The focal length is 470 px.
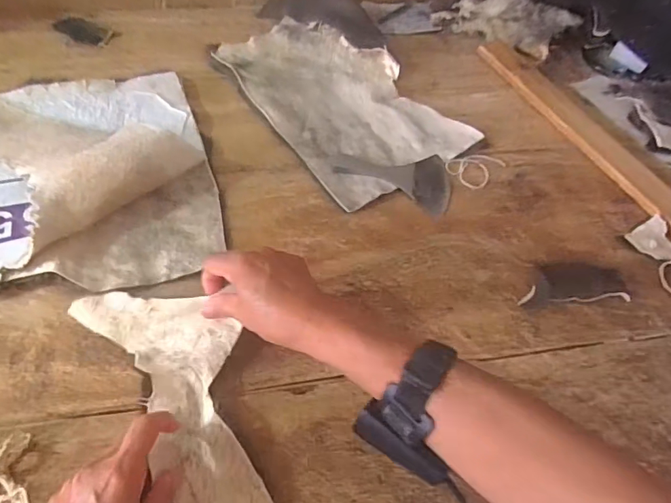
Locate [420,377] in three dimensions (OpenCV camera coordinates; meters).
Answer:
(0.050, 0.078, 0.297)

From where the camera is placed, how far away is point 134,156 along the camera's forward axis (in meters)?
0.454

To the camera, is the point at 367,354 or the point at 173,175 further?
the point at 173,175

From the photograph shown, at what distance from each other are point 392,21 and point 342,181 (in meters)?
0.386

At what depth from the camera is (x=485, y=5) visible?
2.487ft

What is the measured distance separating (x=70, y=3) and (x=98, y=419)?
691 millimetres

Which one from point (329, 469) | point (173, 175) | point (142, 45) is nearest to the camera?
point (329, 469)

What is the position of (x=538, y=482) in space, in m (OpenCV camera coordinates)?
(0.105, 0.122, 0.261)

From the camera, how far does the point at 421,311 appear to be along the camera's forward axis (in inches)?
18.81

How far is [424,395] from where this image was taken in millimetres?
295

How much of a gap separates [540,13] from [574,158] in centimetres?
27.7

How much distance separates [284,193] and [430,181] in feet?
0.578

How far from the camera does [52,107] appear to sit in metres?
0.529

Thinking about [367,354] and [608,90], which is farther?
[608,90]

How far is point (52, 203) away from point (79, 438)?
21.6cm

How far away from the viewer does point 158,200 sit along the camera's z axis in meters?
0.492

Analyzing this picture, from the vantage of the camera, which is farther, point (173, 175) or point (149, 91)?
point (149, 91)

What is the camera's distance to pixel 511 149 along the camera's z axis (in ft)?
2.103

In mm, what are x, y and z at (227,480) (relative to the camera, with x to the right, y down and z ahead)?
(-83, 175, 349)

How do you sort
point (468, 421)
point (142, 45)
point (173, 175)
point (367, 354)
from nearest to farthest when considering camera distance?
point (468, 421)
point (367, 354)
point (173, 175)
point (142, 45)

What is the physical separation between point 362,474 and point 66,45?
0.670 m

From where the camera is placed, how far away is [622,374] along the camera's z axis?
0.481m

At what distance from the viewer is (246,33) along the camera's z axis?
0.703m
